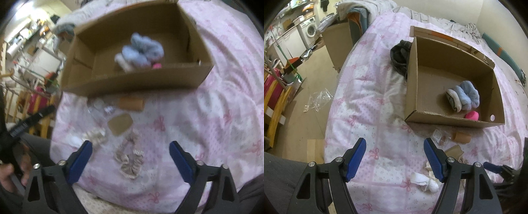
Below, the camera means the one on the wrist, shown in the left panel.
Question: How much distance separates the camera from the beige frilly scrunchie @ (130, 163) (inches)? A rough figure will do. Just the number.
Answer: 6

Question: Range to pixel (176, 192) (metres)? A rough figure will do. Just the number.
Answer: 0.11

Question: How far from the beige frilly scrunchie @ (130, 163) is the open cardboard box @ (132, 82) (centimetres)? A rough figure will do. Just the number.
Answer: 13

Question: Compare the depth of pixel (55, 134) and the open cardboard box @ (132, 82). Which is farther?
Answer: pixel (55, 134)

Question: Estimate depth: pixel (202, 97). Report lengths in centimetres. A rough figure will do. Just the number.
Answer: 14

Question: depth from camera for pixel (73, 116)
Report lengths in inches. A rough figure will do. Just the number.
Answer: 10

